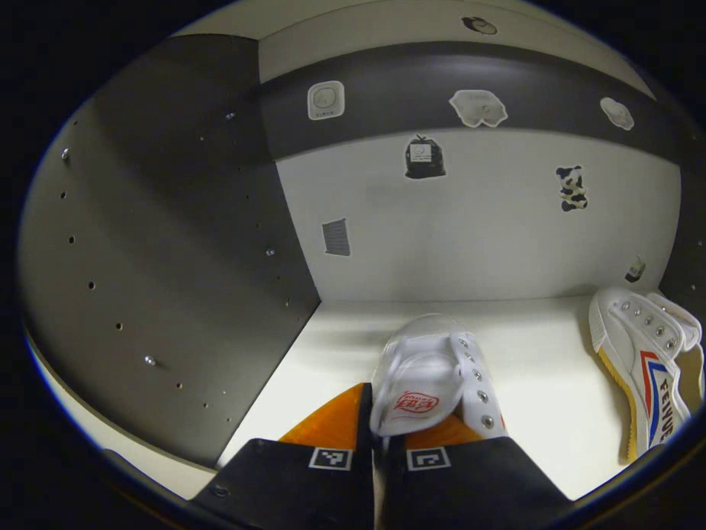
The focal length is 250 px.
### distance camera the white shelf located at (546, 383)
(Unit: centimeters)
Roughly 12.7 centimeters from the viewpoint.

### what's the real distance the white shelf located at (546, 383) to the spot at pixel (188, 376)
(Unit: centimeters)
roughly 27.4 centimeters

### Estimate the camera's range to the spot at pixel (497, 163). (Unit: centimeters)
About 16.5 centimeters from the camera.

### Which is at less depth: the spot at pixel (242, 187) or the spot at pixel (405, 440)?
Going with the spot at pixel (405, 440).

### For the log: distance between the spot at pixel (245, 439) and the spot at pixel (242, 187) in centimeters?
Just about 24.8 centimeters.

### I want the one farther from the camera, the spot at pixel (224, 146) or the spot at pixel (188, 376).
That would be the spot at pixel (224, 146).

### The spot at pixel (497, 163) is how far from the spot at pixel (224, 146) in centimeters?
23.2 centimeters

